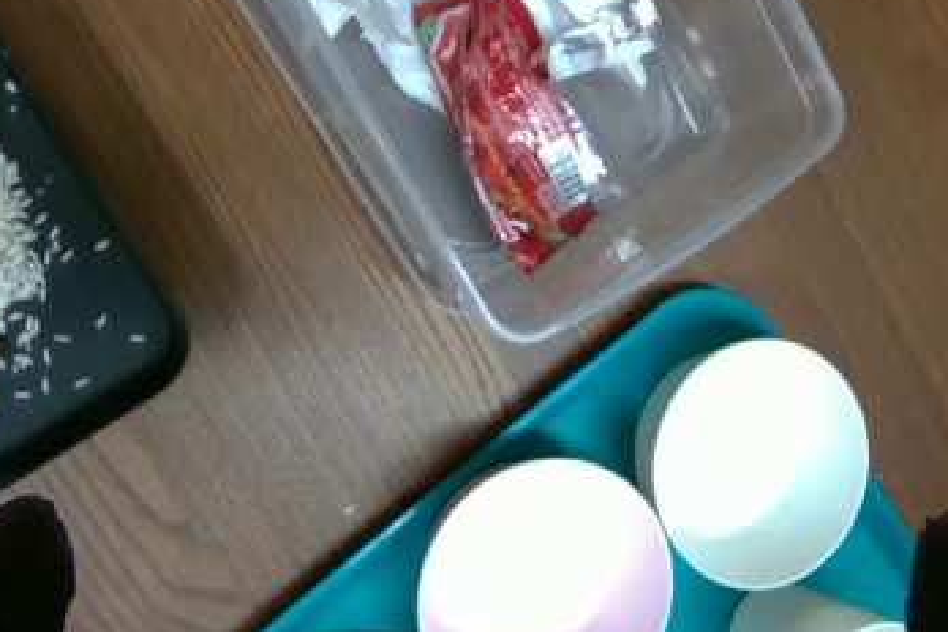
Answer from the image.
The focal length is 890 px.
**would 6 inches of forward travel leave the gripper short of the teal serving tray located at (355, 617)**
Yes

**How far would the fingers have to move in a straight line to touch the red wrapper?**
About 12.7 inches

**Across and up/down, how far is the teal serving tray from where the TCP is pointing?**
2.5 inches left, 10.7 inches down

